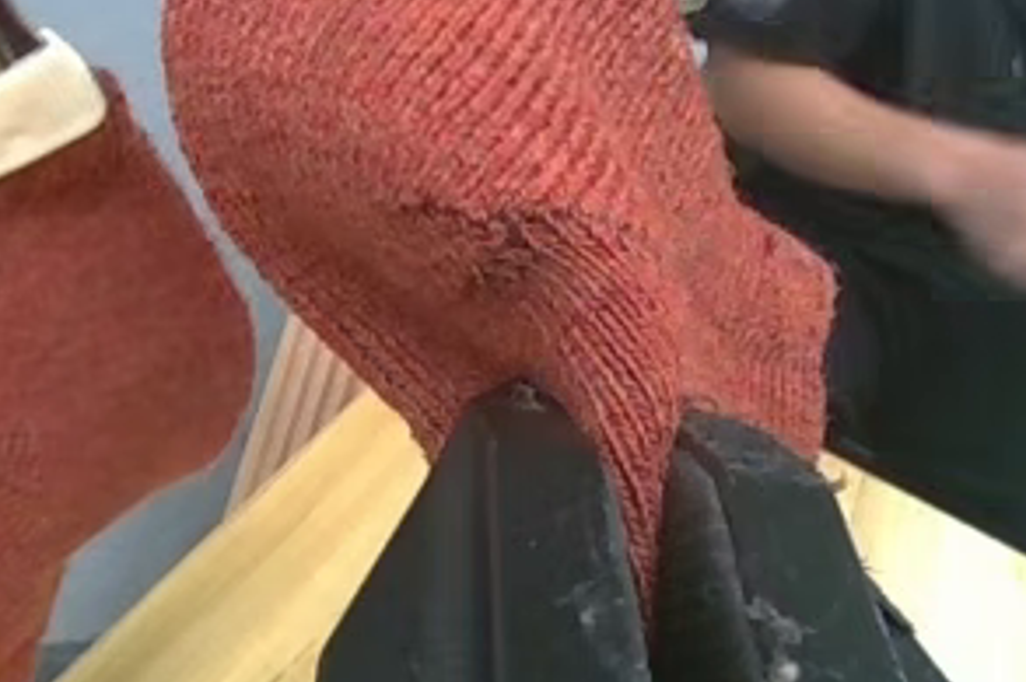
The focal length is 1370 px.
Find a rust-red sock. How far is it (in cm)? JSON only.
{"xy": [439, 103], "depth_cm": 8.8}
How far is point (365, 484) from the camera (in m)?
0.467
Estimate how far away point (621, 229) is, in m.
0.087
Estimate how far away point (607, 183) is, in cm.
8.8
